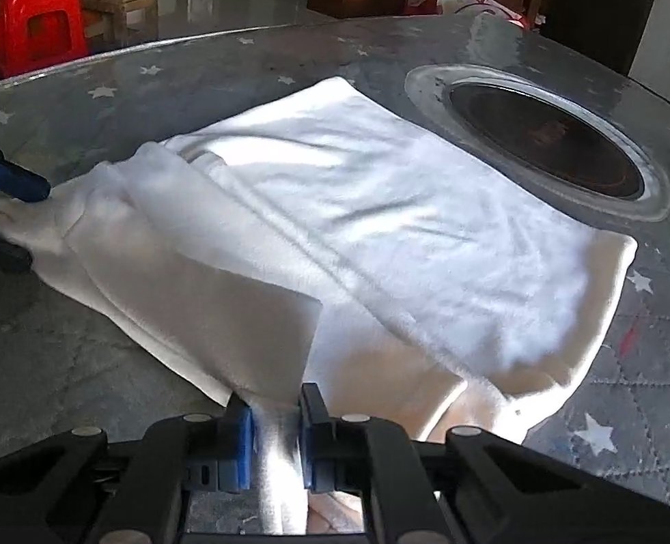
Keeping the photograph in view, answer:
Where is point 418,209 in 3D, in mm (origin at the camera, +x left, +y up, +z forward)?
(-52, 38, 311)

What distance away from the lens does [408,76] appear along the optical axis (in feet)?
1.729

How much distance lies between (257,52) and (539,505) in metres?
0.521

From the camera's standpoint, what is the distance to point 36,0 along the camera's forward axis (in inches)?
54.04

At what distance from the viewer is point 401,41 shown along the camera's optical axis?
64.1 cm

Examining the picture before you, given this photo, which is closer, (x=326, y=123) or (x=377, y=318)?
(x=377, y=318)

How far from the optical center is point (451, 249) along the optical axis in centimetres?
28.9

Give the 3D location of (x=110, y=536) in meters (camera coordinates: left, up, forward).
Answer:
(0.027, -0.033, 0.052)

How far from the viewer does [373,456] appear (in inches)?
3.15

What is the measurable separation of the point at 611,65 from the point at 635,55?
0.845 feet

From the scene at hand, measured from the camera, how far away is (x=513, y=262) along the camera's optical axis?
0.292 m

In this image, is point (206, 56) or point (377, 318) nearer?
point (377, 318)

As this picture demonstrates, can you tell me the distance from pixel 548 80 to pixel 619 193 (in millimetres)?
323

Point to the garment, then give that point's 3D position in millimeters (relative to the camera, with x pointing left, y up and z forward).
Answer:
(411, 224), at (-45, 28, 297)

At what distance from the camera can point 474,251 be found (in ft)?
0.961

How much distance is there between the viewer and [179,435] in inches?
3.27

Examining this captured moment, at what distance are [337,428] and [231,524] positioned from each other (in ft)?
0.239

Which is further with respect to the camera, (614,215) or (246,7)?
(246,7)
